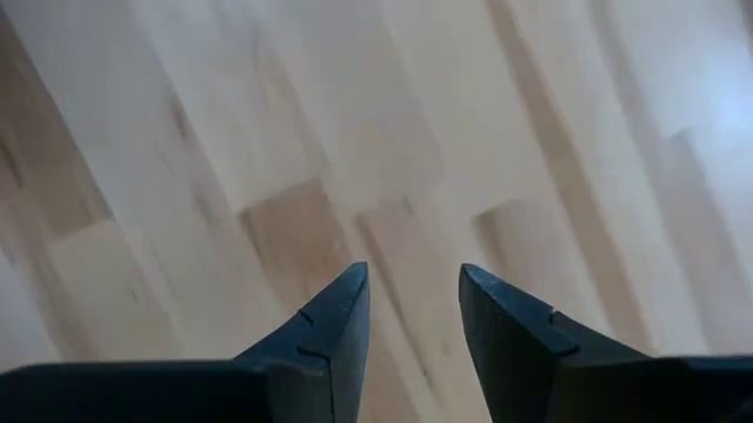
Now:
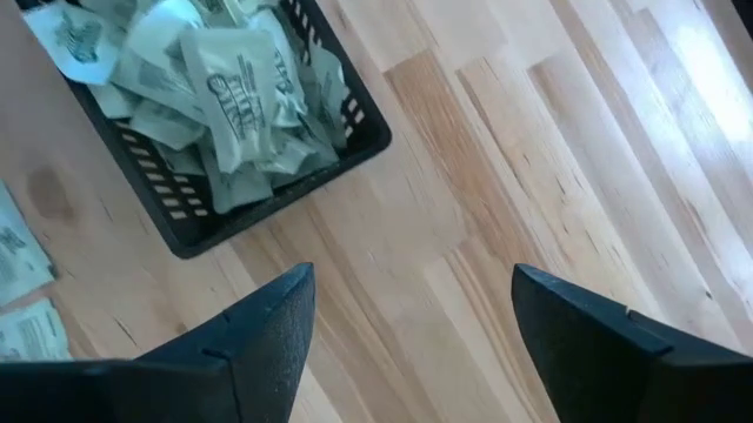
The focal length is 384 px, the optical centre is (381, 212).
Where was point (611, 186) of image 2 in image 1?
hidden
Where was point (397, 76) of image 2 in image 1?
[258, 217]
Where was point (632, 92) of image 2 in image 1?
[636, 263]
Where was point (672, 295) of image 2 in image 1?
out of view
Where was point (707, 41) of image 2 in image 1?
out of view
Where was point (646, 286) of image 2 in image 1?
out of view
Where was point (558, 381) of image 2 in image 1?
on the gripper
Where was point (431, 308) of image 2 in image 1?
out of view
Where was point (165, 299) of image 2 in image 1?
out of view
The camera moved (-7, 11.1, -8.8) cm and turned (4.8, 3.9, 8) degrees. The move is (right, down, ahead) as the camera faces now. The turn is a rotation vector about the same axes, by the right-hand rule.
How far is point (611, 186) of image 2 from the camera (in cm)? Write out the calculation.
Same point in image 1: hidden, so can't triangulate
Estimated depth ~ 26.8 cm
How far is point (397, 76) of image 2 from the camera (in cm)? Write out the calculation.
Same point in image 1: (258, 217)
Lens distortion: small
Corrected for the turn = (258, 217) rotated by (-4.8, -3.9, -8) degrees = (232, 269)
Shift in y = 269 - 76 = 193 px
Pixels from centre = 269 - 212 = 57 px
Depth = (focal length * move down - pixels from centre * move ahead) / shift = (384 * 11.1 - 57 * (-8.8)) / 193 = (4262.4 - (-501.6)) / 193 = 4764 / 193 = 24.7 cm
